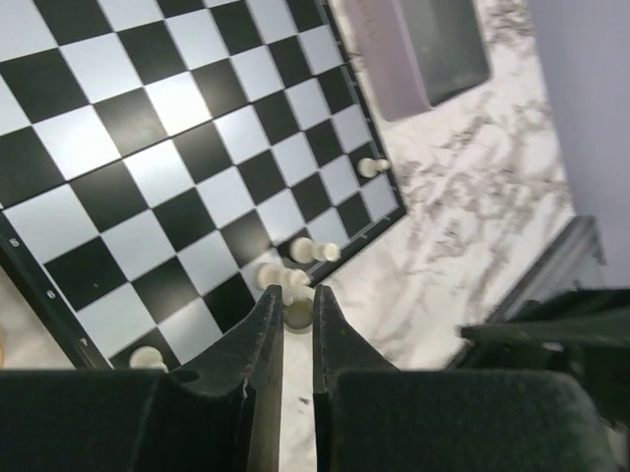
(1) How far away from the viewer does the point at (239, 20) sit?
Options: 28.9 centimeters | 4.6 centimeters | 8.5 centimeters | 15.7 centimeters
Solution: 28.9 centimeters
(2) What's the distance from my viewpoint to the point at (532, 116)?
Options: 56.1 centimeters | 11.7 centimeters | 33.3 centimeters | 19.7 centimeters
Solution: 56.1 centimeters
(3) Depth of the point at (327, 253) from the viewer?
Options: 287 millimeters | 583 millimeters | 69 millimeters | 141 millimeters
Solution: 287 millimeters
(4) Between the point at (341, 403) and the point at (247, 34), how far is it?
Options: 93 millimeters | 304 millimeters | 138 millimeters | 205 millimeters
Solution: 304 millimeters
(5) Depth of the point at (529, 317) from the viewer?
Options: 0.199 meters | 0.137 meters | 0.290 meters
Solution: 0.199 meters
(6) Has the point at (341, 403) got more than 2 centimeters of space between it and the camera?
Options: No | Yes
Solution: Yes
